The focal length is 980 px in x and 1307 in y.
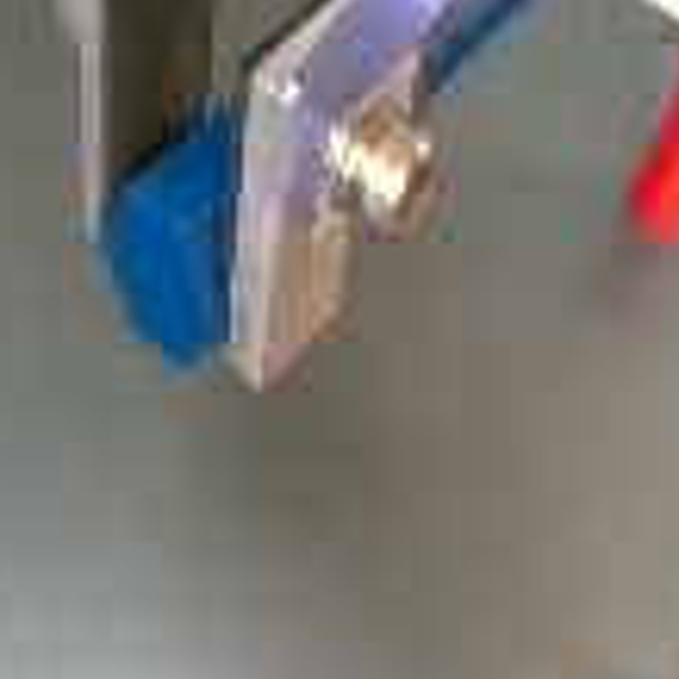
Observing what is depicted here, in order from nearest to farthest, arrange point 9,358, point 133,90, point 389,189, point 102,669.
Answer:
point 389,189 < point 133,90 < point 102,669 < point 9,358

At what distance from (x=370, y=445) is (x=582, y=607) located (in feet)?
0.192

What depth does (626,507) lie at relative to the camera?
0.845 ft

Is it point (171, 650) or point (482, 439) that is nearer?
point (171, 650)

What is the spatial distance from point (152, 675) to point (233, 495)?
1.60 inches

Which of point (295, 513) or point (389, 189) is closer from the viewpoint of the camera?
point (389, 189)

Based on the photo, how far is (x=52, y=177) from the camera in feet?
0.909

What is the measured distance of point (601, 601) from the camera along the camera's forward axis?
24.9cm

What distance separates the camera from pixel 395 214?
117 millimetres

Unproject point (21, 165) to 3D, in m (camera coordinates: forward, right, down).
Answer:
(0.278, -0.092, -0.039)

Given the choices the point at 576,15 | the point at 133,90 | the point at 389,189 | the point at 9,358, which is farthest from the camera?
the point at 576,15

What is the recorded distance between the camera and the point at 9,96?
28.5 centimetres

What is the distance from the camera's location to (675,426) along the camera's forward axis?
0.873ft

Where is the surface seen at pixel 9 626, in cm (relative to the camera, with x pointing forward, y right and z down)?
(23.3, -8.3, 5.4)

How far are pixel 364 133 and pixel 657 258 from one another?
183 millimetres

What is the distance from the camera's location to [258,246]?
131 mm

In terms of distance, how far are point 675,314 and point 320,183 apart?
0.180 meters

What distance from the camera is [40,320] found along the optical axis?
0.859 feet

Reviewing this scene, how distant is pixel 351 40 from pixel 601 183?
0.186m

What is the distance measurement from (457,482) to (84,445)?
0.317 feet

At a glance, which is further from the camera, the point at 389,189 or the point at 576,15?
the point at 576,15

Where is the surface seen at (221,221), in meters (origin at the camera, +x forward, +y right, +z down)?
(0.146, -0.018, -0.013)

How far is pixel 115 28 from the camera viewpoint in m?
0.136
